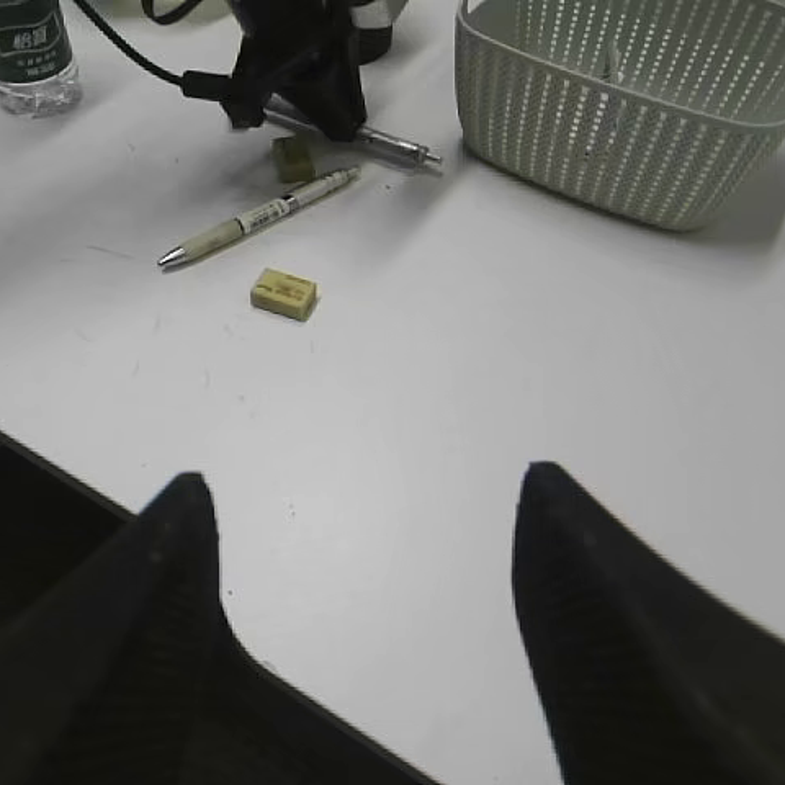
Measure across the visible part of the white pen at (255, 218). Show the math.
True size ~ 14.3 cm
Opposite edges: (159, 266), (359, 169)
Apparent size = sqrt((359 - 159)**2 + (266 - 169)**2) = 222 px
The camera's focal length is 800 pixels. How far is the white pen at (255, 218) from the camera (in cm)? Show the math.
Depth = focal length * true size / apparent size = 800 * 14.3 / 222 = 51.5 cm
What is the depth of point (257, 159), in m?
0.53
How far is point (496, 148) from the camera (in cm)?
51.4
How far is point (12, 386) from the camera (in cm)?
40.9
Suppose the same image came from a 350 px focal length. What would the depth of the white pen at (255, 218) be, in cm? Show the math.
Depth = focal length * true size / apparent size = 350 * 14.3 / 222 = 22.5 cm
